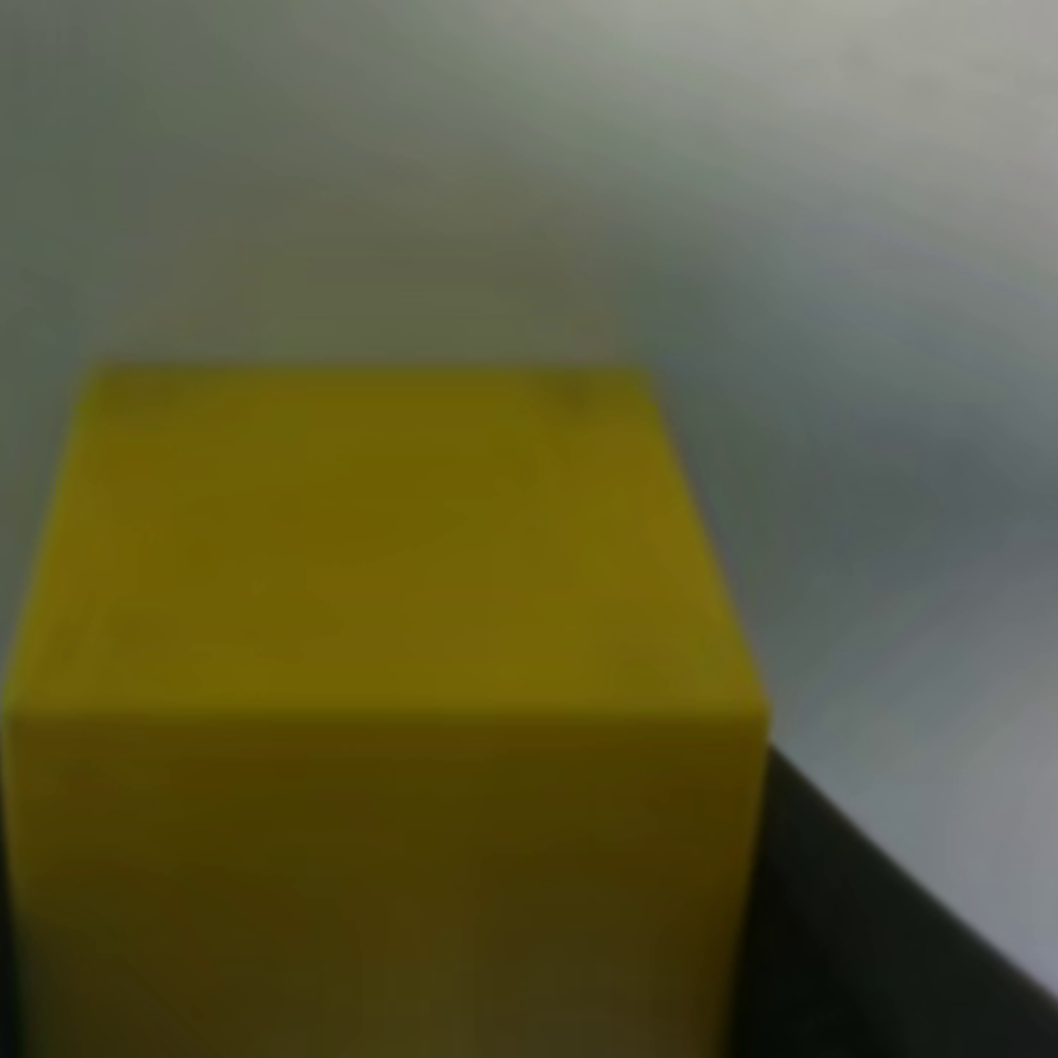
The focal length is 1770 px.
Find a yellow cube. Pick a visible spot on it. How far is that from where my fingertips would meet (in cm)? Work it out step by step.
Where the fingertips would meet: pixel (371, 799), depth ≈ 12.4 cm
Yellow cube: pixel (378, 650), depth ≈ 9.9 cm
Forward = object depth − fingertip depth = 9.9 − 12.4 = -2.5 cm
Right of the fingertips ≈ 0.0 cm
Down from the fingertips ≈ -1.4 cm
Total distance = √(forward² + right² + down²) = √((-2.5)² + 0.0² + (-1.4)²) = 2.9 cm
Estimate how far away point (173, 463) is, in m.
0.12
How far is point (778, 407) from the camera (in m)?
0.13
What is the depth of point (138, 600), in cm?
10.2
